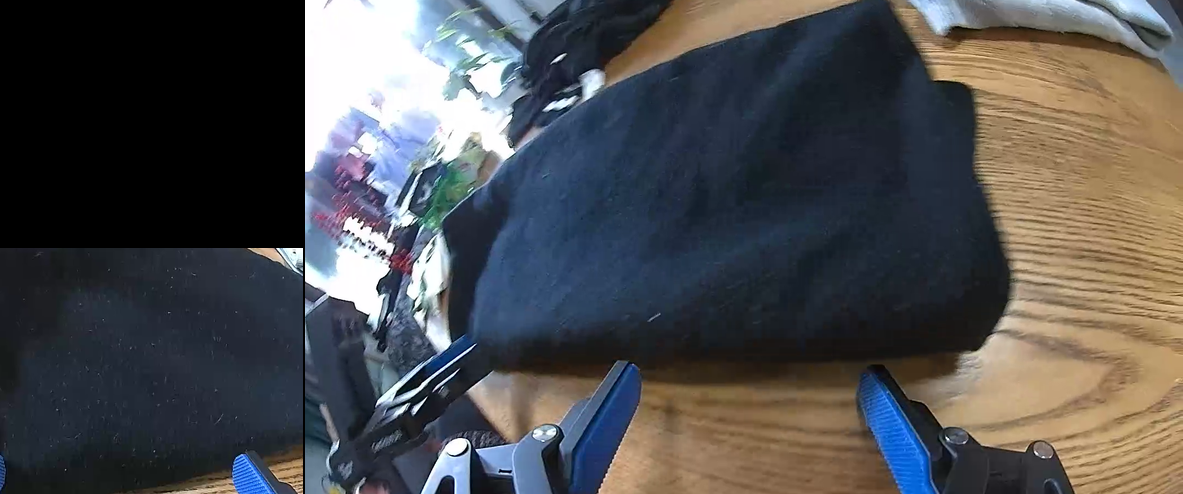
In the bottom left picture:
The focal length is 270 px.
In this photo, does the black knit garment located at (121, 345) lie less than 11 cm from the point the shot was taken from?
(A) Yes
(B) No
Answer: (B) No
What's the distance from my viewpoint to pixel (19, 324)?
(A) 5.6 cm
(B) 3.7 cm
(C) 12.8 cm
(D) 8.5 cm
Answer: (C) 12.8 cm
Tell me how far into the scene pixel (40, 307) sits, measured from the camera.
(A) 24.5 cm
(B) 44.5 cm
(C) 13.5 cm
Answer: (C) 13.5 cm
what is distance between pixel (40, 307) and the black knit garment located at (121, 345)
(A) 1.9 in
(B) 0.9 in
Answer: (A) 1.9 in
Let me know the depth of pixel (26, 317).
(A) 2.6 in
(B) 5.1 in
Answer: (B) 5.1 in
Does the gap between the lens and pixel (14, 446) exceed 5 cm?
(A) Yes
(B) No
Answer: (A) Yes
